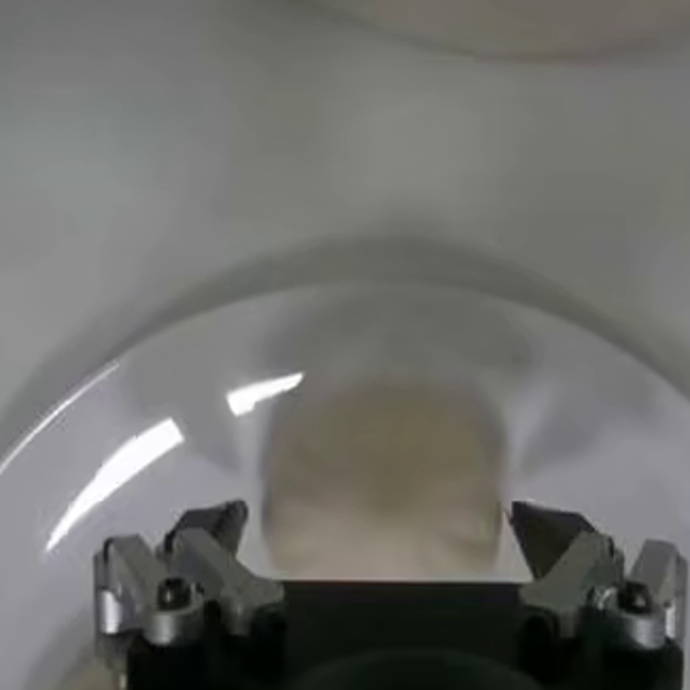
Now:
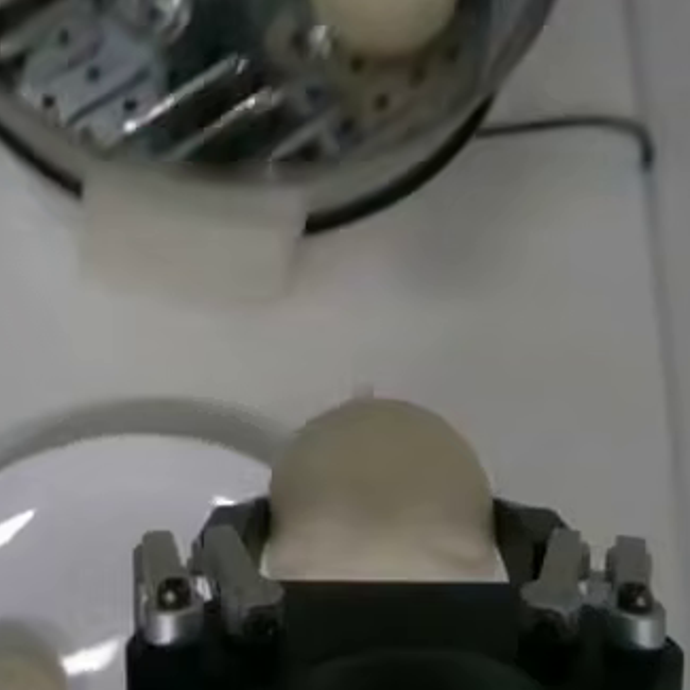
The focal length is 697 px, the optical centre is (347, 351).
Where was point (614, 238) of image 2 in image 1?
out of view
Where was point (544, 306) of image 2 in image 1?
out of view
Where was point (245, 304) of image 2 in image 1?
[551, 35]
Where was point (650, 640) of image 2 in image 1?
on the gripper
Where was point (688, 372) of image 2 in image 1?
out of view
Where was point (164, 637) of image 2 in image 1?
on the gripper
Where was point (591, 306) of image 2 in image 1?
out of view
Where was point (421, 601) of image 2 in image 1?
on the gripper
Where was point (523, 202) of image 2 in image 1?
out of view
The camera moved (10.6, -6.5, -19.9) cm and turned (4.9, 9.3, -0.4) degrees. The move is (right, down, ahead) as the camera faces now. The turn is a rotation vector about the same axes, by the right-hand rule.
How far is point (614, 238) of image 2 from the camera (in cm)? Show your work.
Same point in image 1: out of view, so can't triangulate
Depth ≈ 54.3 cm
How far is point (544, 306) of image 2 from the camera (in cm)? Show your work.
Same point in image 1: out of view, so can't triangulate
Depth ≈ 52.3 cm
